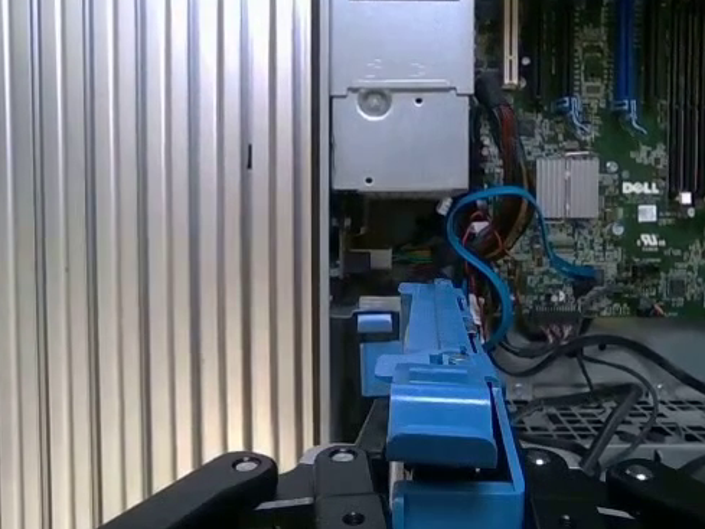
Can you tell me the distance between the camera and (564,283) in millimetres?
400

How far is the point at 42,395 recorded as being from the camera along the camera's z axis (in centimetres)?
44.5

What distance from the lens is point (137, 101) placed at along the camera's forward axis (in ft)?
1.404

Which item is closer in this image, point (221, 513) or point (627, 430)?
point (221, 513)

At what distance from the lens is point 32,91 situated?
0.429 metres

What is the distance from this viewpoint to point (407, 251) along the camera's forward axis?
34.3 cm

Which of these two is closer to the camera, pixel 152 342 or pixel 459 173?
pixel 459 173

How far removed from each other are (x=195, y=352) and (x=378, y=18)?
283 mm

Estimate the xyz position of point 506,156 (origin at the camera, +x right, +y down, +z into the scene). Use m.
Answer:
(0.091, -0.064, 0.330)

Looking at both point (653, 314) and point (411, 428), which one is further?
point (653, 314)

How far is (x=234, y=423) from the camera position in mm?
435

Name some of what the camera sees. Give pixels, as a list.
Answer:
- thin looping blue cable (509, 193)

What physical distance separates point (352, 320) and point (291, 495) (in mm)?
165

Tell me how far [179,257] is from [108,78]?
14.1 centimetres

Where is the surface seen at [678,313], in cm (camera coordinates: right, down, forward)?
(23.6, 3.6, 39.9)

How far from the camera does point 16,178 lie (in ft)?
1.421

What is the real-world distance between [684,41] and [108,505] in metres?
0.538

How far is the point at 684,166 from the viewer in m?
0.386
